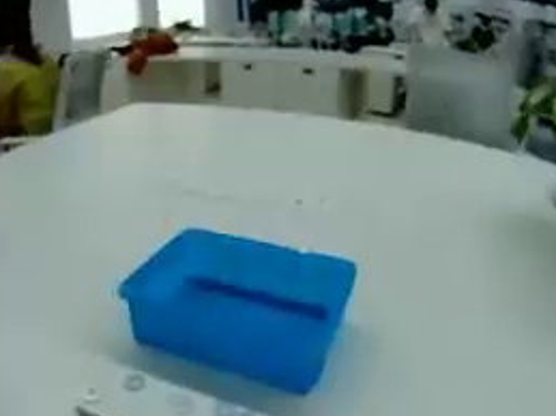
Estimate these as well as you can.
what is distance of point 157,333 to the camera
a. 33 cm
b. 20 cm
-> a.
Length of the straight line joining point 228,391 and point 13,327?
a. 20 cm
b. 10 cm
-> a.
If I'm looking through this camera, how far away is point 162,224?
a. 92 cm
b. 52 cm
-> b.
